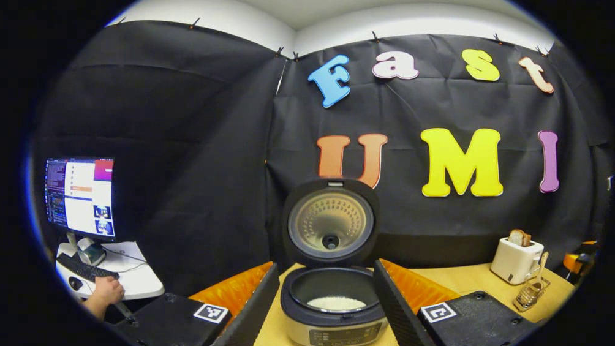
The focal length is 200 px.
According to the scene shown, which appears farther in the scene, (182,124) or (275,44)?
(275,44)

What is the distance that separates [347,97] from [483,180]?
70.4cm

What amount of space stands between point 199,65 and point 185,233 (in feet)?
2.875

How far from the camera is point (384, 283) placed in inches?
3.98

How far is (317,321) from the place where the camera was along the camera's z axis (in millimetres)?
206

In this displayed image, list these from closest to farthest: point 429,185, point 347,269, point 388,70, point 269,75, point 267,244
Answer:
point 347,269 < point 429,185 < point 388,70 < point 267,244 < point 269,75

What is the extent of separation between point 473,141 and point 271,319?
2.850ft

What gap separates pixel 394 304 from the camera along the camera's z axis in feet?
0.252

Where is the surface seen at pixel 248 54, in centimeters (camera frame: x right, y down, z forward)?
(-35.9, -76.6, 87.1)

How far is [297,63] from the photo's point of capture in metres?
1.046

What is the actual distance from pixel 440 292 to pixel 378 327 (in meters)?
0.238

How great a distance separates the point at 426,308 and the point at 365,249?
0.369 m

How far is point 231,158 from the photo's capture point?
0.846 m

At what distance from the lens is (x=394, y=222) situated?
2.069ft

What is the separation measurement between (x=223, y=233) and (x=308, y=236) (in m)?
0.568

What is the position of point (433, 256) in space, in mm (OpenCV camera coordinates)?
(470, 360, 555)

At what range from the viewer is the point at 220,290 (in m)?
0.088

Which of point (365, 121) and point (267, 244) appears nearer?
point (365, 121)

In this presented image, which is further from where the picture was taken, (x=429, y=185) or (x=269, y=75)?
(x=269, y=75)

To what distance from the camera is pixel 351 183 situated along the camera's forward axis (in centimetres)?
36.2

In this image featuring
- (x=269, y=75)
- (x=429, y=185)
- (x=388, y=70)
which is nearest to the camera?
(x=429, y=185)

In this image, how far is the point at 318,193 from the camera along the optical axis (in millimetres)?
375

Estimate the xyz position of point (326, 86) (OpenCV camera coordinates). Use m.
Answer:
(0.086, -0.503, 0.899)
